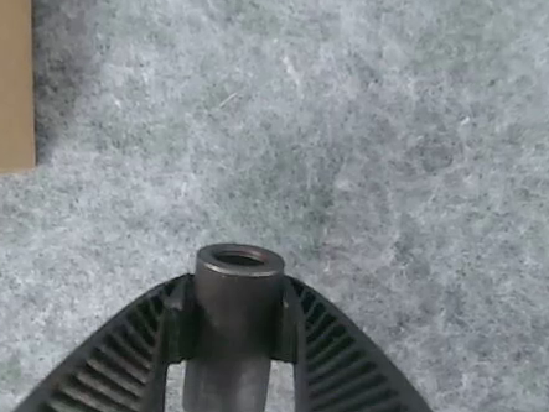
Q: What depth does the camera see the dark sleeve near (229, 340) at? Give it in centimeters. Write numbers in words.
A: Twelve centimetres
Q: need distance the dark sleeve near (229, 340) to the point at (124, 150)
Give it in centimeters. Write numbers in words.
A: Six centimetres
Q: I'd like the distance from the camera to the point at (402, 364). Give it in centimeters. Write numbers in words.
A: Fifteen centimetres
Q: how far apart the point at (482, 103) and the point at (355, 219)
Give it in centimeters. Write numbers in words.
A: Five centimetres
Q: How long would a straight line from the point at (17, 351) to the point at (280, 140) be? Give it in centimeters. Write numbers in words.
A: Nine centimetres
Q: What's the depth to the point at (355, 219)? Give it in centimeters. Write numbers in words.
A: Fifteen centimetres
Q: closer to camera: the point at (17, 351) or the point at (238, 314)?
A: The point at (238, 314)
